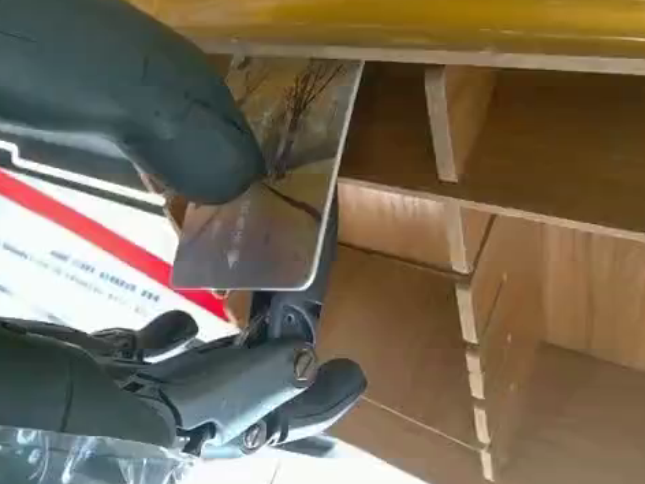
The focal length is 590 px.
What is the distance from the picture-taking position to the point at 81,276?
11.945ft

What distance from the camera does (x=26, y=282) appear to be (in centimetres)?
376.0

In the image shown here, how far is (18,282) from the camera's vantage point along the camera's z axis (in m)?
3.783

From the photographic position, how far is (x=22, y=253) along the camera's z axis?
3.856m

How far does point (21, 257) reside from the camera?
12.632ft

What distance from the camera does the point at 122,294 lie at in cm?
349.8

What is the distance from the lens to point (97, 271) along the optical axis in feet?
11.868
